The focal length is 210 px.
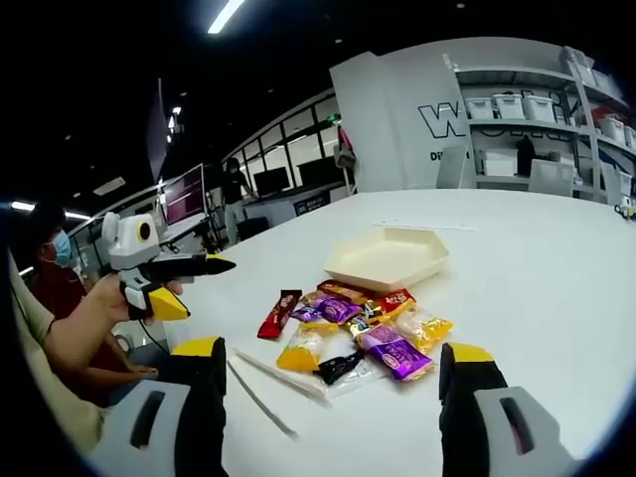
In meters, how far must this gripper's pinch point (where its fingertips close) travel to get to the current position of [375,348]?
0.071

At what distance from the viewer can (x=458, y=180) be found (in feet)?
3.889

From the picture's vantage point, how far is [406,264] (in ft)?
1.098

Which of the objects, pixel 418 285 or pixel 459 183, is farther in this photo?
pixel 459 183

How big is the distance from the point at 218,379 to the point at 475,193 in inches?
39.90

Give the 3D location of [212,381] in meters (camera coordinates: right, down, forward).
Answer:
(-0.046, 0.052, 0.061)

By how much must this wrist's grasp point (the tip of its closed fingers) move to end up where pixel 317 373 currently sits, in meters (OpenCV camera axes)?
(-0.023, 0.064, 0.050)

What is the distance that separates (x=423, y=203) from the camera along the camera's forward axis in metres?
0.724

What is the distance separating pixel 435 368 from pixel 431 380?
1.4 cm

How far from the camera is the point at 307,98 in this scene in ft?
10.844

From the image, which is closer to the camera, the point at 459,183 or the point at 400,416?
the point at 400,416

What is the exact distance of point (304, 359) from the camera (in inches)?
7.32

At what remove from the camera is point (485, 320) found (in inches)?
7.04

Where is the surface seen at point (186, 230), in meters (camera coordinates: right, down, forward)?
(-0.568, -0.079, 0.690)

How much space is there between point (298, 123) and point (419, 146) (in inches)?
104.53

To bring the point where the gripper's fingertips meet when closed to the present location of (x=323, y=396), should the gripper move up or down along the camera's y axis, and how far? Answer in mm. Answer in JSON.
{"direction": "down", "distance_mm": 77}

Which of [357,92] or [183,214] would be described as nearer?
[183,214]

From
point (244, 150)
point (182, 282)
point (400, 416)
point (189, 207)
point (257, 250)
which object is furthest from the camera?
point (244, 150)

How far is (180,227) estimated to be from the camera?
0.735 metres

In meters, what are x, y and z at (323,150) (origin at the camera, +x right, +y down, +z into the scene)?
(-0.109, -1.876, 3.647)

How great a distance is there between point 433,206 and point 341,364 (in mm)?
651

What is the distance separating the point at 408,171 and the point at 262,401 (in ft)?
9.070

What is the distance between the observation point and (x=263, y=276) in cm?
42.4

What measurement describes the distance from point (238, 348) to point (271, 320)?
0.060m

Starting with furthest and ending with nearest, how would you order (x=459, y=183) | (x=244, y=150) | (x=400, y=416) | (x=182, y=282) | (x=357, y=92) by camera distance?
(x=244, y=150), (x=357, y=92), (x=459, y=183), (x=182, y=282), (x=400, y=416)

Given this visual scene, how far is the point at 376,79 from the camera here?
2.051 meters

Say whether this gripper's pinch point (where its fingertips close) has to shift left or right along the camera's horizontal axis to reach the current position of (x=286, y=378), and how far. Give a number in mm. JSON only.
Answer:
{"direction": "left", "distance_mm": 55}
